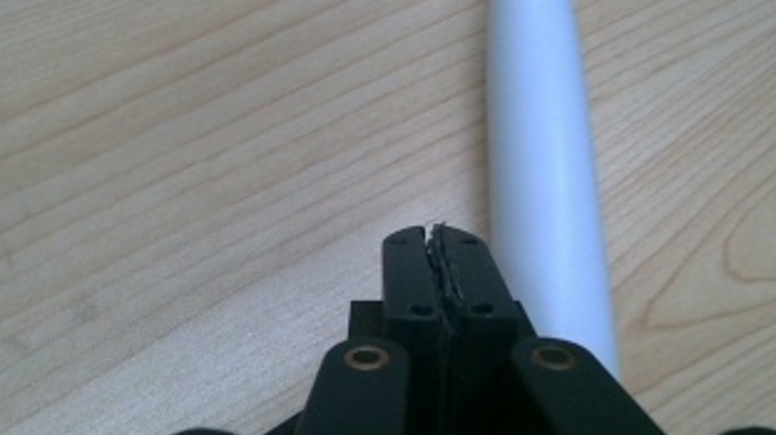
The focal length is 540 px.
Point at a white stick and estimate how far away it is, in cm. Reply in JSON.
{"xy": [545, 234], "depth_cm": 12.3}
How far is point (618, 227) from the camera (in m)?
0.140
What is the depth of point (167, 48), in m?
0.153
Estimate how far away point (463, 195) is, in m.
0.142
